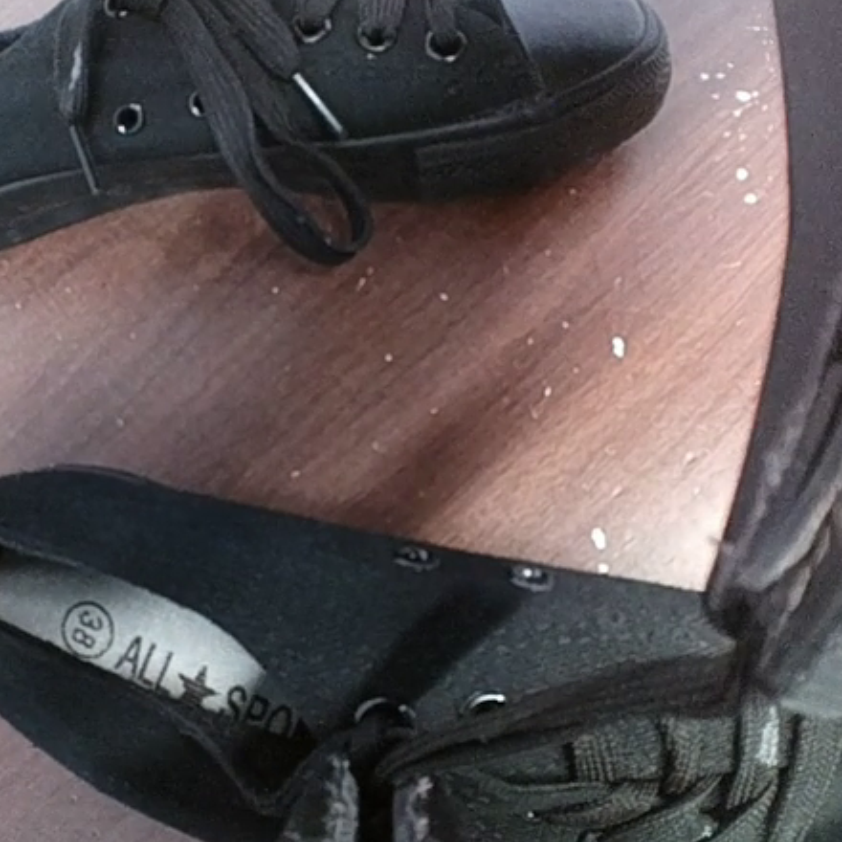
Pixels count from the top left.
To bring the jaws onto the shoe seen at [383, 83] vertically in the wrist view, the gripper should travel 4 inches up.
The shoe seen at [383, 83] lies ahead of the gripper tips, along the gripper axis, by 4 inches.
